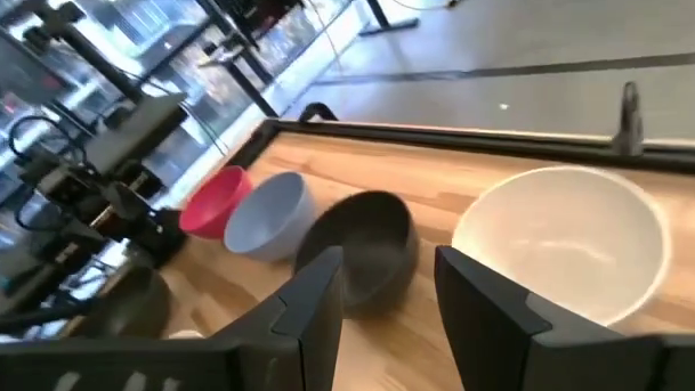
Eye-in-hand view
**Question:** which is nearer, point <452, 384> or point <458, 209>
**Answer:** Going with point <452, 384>.

**Question:** need distance point <493, 152> to point <458, 209>
Measure in inches.
**Answer:** ~3.9 inches

**Question:** Between point <493, 152> and point <219, 162>, which is nearer the lens?
**Answer:** Point <493, 152> is nearer.

